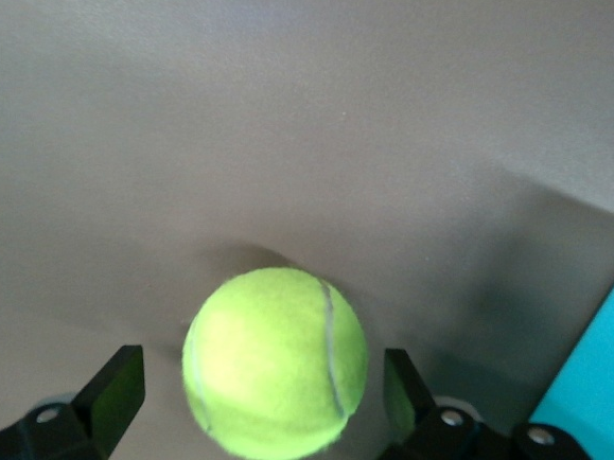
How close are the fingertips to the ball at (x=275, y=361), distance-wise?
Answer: 4.0 centimetres
